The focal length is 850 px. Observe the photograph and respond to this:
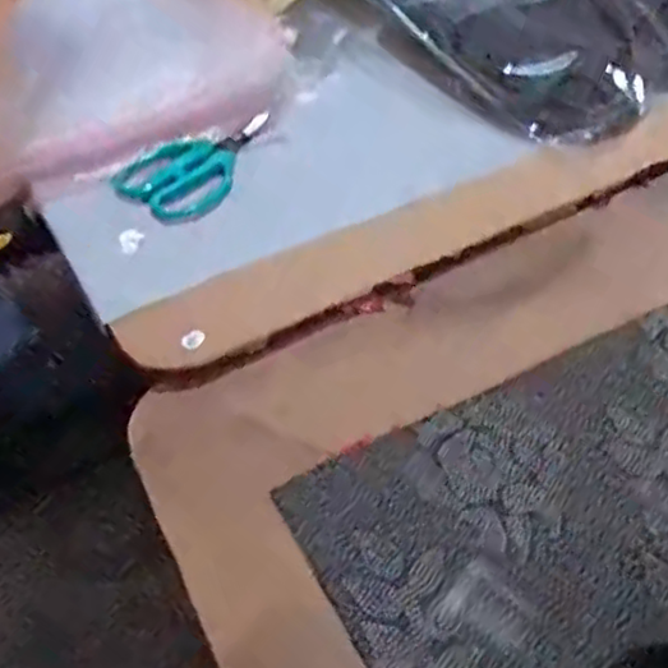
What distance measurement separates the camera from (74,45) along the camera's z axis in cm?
80.8

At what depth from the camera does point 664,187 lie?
24.35 inches

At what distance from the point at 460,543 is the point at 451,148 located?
0.430 m

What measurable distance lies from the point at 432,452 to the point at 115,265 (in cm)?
26.5

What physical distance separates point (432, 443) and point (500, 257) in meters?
0.174

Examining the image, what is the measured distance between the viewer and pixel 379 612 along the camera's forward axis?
0.433 metres

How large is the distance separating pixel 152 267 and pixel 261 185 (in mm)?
116

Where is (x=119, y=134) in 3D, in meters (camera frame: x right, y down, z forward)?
(-0.181, -0.168, 0.728)

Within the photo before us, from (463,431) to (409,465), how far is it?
0.040m

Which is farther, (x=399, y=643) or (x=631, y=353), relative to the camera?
(x=631, y=353)

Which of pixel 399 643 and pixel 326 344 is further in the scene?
pixel 326 344

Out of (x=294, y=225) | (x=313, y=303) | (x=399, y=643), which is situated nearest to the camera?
(x=399, y=643)

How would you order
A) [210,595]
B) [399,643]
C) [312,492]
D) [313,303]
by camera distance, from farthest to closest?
[313,303], [210,595], [312,492], [399,643]

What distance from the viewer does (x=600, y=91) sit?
2.136 ft

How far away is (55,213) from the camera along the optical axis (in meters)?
0.623

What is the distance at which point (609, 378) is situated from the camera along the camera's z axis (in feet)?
1.705

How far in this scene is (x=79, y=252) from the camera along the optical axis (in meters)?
0.602

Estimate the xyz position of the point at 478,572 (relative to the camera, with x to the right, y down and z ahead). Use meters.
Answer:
(0.076, 0.125, 0.445)

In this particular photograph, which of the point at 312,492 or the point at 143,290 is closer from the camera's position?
the point at 312,492

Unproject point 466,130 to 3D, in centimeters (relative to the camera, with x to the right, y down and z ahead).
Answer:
(12.2, -18.6, 78.1)

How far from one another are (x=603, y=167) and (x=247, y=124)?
0.943 ft

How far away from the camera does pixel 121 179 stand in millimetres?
652

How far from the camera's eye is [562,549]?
1.477ft
